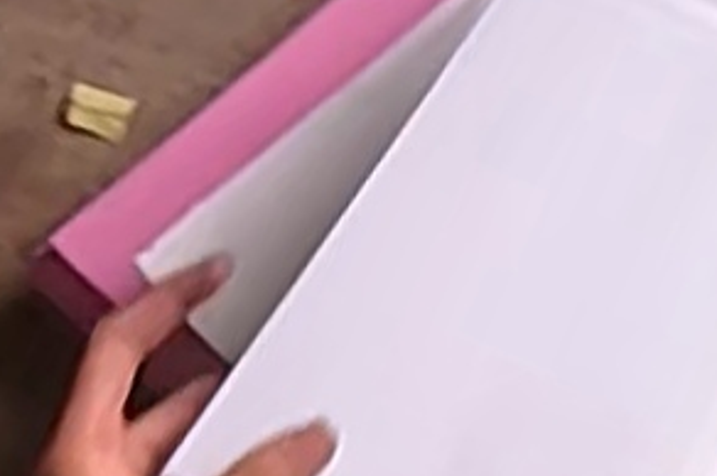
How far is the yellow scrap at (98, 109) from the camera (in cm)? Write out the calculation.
Endpoints: (62, 101), (129, 124)
Physical span ≈ 3.1 cm
Span in the image = sqrt((129 - 62)^2 + (124 - 101)^2) = 71 px
Focal length ≈ 1600 px
Distance = focal length * physical span / span in the image = 1600 * 3.1 / 71 = 69.9 cm
